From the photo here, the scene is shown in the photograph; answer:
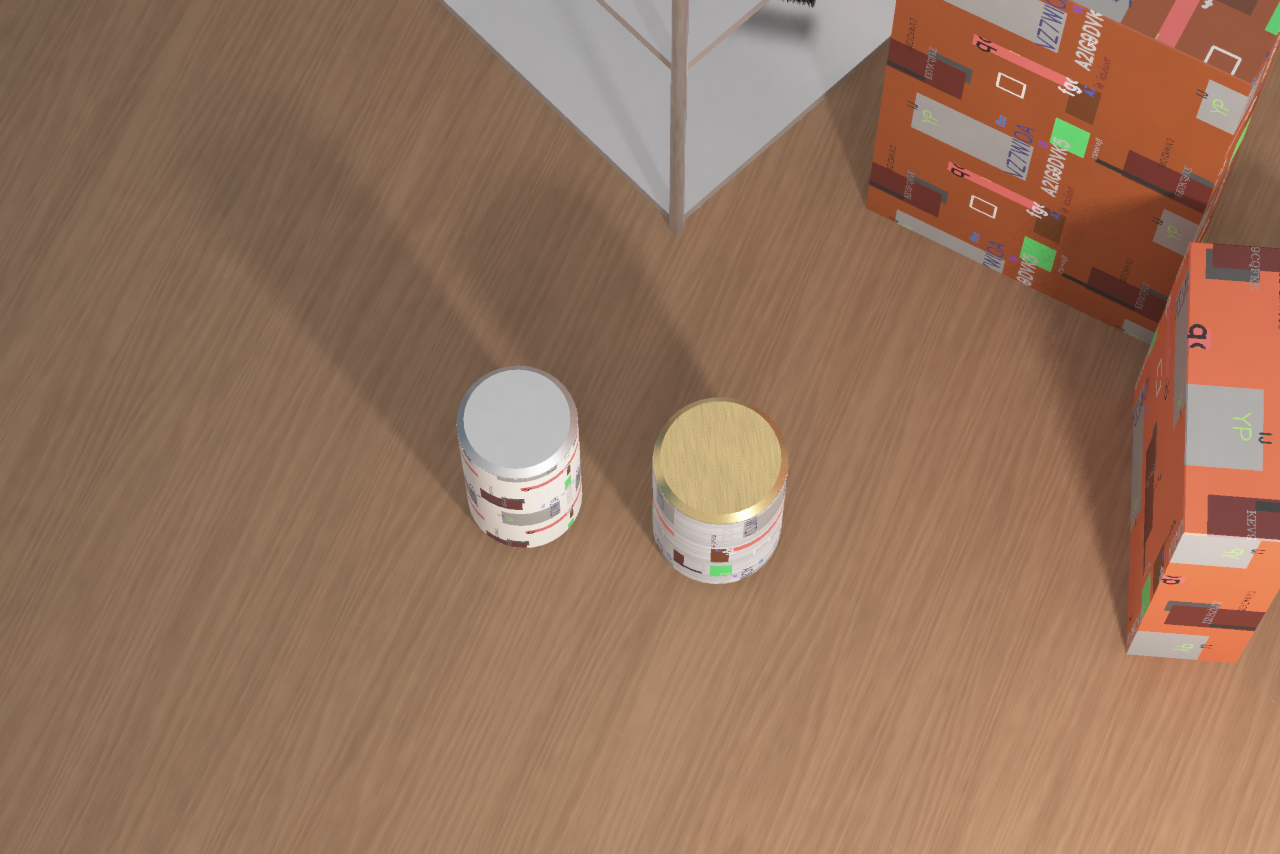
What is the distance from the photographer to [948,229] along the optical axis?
6.086 ft

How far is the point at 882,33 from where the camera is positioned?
1.922 metres

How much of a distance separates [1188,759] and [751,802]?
0.246 metres

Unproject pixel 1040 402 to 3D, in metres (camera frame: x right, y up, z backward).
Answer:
(0.234, 0.014, -1.841)

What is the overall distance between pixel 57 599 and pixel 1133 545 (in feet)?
2.017

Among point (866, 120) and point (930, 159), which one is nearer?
point (930, 159)

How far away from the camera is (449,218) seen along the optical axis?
1.886m

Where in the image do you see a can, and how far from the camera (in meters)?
(718, 490), 1.704 meters

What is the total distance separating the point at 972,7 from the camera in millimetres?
1618

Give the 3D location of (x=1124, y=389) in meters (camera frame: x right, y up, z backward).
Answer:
(0.284, 0.022, -1.844)

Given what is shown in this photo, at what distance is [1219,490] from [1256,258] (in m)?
0.133

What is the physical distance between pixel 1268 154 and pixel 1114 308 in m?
0.154

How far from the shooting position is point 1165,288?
70.13 inches

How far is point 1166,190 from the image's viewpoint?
1.682 m

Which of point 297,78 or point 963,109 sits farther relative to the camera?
point 297,78

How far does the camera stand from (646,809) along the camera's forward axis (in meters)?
1.752

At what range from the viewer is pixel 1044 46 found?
1615 millimetres

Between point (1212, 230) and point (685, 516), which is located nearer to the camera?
point (685, 516)
